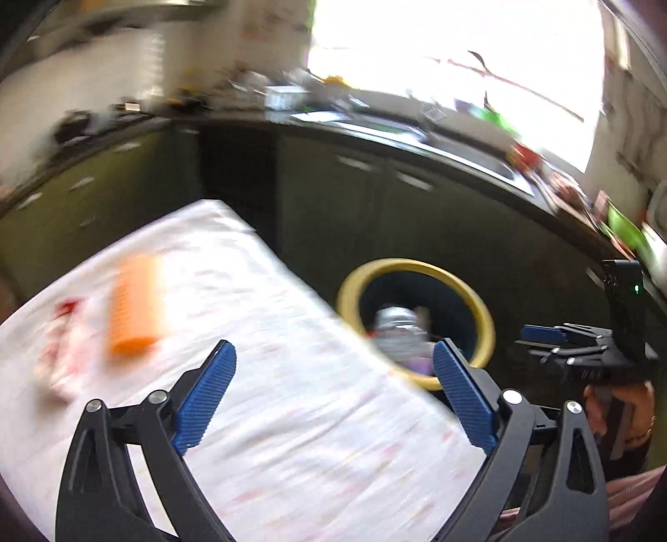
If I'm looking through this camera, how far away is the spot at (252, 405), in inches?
7.4
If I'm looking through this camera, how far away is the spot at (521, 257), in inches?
21.2
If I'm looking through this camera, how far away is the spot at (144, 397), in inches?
6.7
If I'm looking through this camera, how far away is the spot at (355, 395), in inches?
8.2
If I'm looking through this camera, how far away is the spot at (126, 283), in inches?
9.2
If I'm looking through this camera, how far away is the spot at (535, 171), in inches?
27.2
